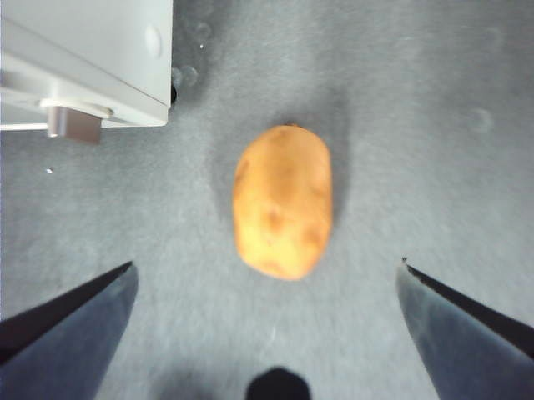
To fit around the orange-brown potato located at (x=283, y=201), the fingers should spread 62mm.
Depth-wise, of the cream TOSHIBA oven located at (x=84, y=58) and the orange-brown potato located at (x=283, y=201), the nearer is the cream TOSHIBA oven.
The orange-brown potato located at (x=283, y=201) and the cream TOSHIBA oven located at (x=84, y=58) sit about 121mm from each other.
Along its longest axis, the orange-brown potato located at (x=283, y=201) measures 94mm.
